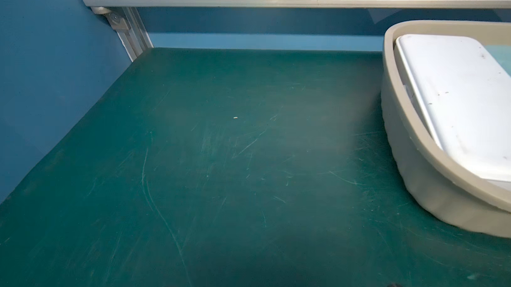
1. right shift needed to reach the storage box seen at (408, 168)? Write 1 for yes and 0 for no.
1
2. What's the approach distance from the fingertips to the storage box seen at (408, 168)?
95 millimetres
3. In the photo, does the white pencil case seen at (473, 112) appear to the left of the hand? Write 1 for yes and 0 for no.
0
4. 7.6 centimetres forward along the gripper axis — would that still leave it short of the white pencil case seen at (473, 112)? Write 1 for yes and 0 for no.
1
